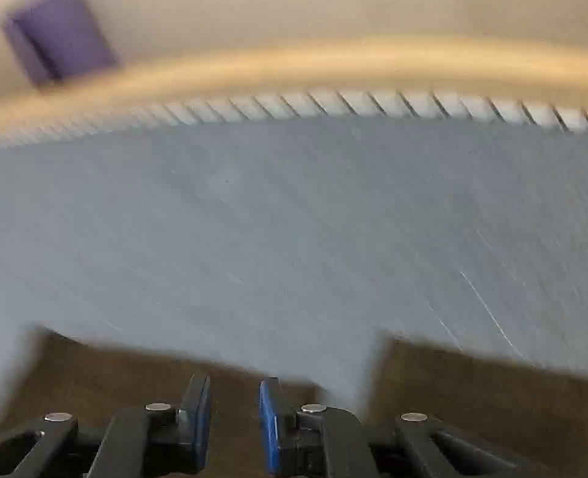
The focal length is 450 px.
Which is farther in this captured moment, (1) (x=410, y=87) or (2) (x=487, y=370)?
(1) (x=410, y=87)

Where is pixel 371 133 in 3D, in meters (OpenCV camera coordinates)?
(0.076, -0.101, 0.426)

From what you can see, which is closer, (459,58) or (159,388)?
(159,388)

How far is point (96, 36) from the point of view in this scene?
36.19 inches

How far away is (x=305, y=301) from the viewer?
0.301 metres

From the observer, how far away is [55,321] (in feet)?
1.156

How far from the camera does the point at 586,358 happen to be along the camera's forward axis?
219 mm

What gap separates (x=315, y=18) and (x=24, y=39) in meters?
0.601

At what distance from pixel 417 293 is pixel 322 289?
6.4cm

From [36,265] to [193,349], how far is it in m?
0.247

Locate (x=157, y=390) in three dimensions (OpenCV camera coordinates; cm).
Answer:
(-8.7, 9.8, 27.5)

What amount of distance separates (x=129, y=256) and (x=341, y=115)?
10.07 inches

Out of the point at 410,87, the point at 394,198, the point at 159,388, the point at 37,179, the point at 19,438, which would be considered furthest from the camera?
the point at 37,179

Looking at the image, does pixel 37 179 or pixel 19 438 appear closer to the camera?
pixel 19 438

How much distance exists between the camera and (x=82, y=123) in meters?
0.625

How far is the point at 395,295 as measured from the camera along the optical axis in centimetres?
28.5

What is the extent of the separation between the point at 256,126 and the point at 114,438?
1.461 ft

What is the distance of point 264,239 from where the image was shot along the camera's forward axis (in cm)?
35.4

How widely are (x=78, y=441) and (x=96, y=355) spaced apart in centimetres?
26.4

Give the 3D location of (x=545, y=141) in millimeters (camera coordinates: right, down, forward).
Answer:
(226, -90, 356)

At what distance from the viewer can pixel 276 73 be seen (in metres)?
0.478

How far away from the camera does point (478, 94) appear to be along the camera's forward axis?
410mm

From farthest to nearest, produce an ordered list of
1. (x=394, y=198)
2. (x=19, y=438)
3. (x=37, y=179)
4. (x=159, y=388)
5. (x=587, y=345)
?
(x=37, y=179) → (x=394, y=198) → (x=159, y=388) → (x=587, y=345) → (x=19, y=438)
